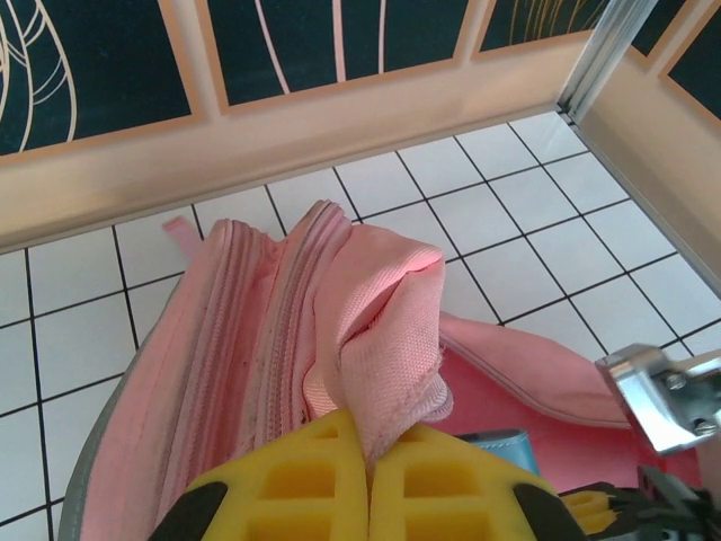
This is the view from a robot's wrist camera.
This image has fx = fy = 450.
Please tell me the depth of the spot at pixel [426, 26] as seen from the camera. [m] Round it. 0.55m
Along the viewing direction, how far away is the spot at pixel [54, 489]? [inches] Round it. 16in
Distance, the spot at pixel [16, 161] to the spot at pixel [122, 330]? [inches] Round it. 8in
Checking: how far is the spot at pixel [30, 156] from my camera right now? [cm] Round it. 47cm
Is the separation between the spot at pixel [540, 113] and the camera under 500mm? No
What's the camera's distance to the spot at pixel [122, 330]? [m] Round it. 0.49m
